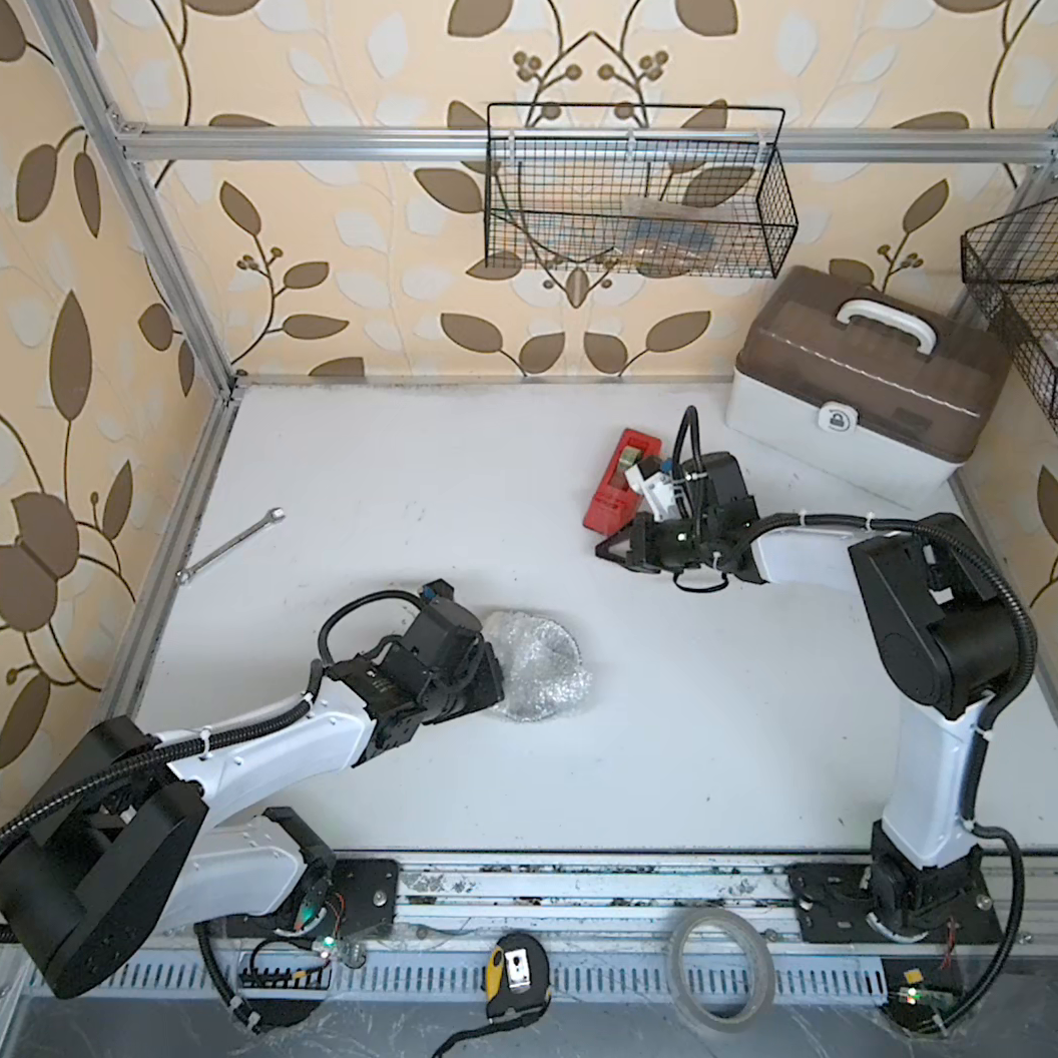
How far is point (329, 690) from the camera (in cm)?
61.8
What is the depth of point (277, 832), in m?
0.652
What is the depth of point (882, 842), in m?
0.672
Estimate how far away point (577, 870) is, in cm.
78.0
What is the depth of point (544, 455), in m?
1.086
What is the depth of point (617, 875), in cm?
77.4
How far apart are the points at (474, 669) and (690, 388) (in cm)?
68.4
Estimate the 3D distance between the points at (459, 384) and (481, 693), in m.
0.584
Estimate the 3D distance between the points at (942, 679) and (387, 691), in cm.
43.6
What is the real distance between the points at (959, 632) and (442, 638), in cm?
41.8
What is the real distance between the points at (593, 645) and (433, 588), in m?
0.239
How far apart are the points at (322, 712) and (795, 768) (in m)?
0.572
